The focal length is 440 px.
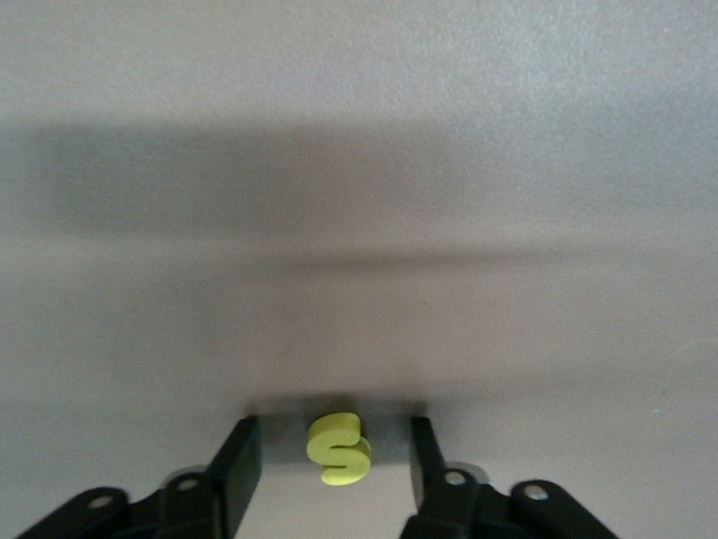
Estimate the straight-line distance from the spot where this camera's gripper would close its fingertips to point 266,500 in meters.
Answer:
0.04

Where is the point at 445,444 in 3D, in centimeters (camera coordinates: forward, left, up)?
(15.7, -3.0, -6.1)

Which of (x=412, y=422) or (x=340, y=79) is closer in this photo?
(x=340, y=79)

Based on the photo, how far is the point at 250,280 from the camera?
0.14 meters

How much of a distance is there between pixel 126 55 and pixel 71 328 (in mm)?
86

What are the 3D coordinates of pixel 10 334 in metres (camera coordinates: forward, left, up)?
(0.140, 0.115, -0.019)

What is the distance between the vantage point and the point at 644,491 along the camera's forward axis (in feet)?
0.54

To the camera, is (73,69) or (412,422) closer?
(73,69)

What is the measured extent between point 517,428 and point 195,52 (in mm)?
156

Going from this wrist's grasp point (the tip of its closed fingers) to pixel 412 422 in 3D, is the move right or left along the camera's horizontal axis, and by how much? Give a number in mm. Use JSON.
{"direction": "right", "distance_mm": 28}

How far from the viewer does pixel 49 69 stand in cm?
11.4

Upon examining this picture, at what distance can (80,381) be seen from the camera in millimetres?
147

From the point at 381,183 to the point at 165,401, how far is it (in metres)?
0.10

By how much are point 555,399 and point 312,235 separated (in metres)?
0.10

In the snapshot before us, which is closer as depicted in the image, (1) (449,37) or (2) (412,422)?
(1) (449,37)

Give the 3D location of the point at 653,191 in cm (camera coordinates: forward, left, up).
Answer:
(12.7, -8.5, 2.4)

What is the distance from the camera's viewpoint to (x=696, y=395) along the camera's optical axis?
0.15 meters

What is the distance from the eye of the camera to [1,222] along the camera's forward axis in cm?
12.8

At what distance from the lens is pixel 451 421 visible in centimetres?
15.4

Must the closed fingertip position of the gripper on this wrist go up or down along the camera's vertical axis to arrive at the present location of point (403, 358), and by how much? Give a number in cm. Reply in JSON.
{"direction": "up", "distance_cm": 3.4}

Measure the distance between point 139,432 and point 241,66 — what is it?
0.13 metres

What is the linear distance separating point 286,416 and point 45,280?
8.8cm

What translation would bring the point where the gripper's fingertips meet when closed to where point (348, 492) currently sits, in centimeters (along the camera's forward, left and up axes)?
(0.0, -0.5, -2.0)

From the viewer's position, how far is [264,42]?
0.11 m

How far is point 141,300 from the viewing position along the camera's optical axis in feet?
0.45
